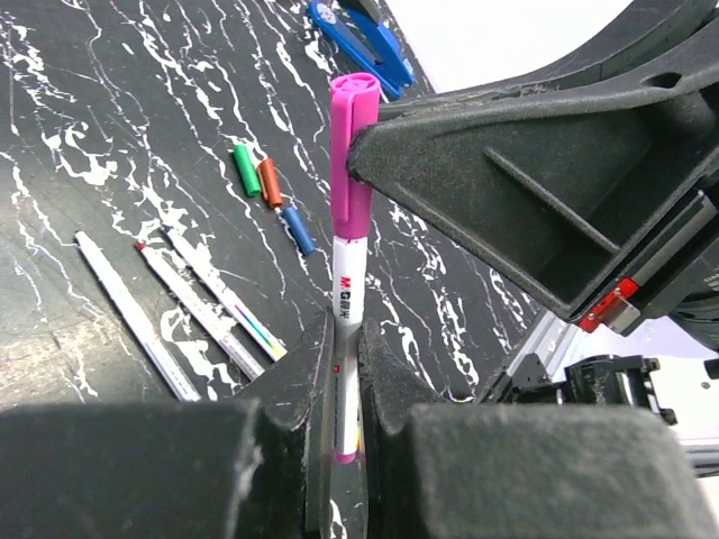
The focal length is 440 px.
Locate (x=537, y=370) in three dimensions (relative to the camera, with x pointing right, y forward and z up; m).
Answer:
(0.234, 0.552, -0.123)

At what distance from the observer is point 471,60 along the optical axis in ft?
2.158

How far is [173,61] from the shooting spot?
1.163 ft

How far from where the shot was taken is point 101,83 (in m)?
0.305

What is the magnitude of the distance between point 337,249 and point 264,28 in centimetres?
41.4

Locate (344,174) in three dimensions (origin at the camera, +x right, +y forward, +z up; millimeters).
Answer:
(-2, 110, 24)

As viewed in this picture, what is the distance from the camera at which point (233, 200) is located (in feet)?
1.132

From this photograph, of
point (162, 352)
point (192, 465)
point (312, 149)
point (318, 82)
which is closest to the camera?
point (192, 465)

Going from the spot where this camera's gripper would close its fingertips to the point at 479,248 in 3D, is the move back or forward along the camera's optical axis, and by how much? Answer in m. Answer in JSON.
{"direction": "back", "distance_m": 0.029}

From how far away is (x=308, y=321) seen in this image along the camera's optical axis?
352 millimetres

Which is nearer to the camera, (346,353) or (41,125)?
(346,353)

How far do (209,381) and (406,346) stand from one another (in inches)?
7.76

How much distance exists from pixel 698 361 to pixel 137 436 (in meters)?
0.474

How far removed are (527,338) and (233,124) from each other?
448 millimetres

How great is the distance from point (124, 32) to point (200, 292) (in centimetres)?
21.2

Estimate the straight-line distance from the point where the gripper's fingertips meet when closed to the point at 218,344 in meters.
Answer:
0.172

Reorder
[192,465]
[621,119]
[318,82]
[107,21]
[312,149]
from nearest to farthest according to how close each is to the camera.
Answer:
[192,465] → [621,119] → [107,21] → [312,149] → [318,82]

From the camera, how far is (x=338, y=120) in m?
0.105

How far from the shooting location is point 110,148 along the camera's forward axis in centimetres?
29.3

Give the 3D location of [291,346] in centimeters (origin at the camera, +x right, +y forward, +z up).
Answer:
(-4.5, 33.2, -5.6)

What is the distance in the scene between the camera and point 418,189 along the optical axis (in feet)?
0.372

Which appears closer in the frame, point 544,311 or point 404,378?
point 404,378

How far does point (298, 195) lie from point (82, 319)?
20.4 centimetres

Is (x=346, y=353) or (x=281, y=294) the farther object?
(x=281, y=294)

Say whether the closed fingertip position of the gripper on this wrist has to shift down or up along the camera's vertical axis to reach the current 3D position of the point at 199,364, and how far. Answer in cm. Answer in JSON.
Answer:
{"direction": "down", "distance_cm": 4.0}

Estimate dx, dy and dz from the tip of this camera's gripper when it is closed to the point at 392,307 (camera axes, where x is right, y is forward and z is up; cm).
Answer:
(4.1, 27.7, -1.4)

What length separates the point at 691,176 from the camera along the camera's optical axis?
0.115m
